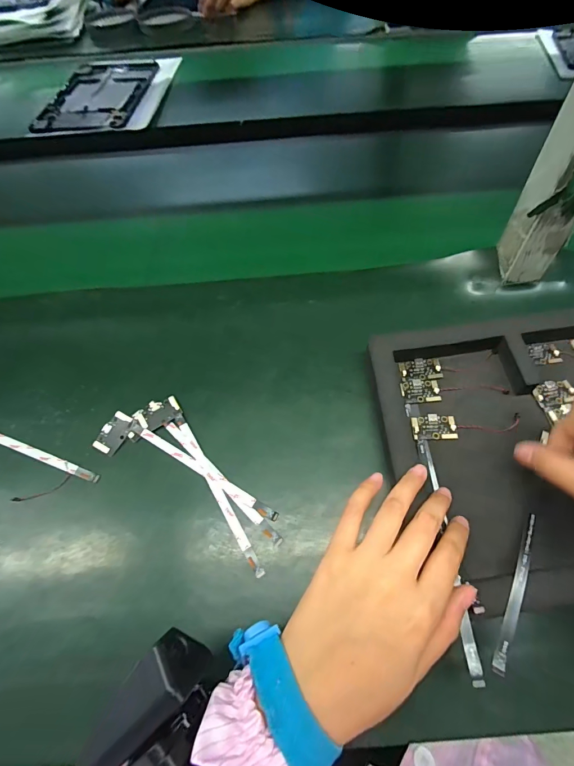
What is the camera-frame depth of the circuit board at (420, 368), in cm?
32.4
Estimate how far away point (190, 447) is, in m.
0.296
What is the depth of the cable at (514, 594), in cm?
22.9
